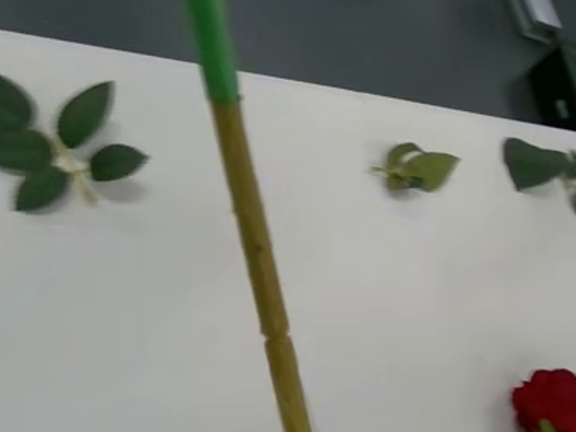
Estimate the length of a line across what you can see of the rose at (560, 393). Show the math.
True size ≈ 5.9 cm
Edges: (554, 431), (565, 371)
Size in the image = √((565 − 554)² + (431 − 371)²) = 61 px
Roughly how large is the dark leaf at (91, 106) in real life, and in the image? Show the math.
True size ≈ 5.7 cm
Edges: (60, 138), (113, 84)
Size in the image = √((113 − 60)² + (138 − 84)²) = 76 px
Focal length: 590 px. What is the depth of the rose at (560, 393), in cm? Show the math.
Depth = focal length × true size ÷ size in the image = 590 × 5.9 ÷ 61 = 57.1 cm
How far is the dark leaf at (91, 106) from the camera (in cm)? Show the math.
Depth = focal length × true size ÷ size in the image = 590 × 5.7 ÷ 76 = 44.2 cm
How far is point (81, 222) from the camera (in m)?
0.43
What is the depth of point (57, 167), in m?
0.43
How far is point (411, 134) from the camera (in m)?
0.69
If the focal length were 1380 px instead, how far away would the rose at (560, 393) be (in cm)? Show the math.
Depth = focal length × true size ÷ size in the image = 1380 × 5.9 ÷ 61 = 133.5 cm
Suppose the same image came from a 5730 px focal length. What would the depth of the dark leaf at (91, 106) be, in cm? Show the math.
Depth = focal length × true size ÷ size in the image = 5730 × 5.7 ÷ 76 = 429.8 cm
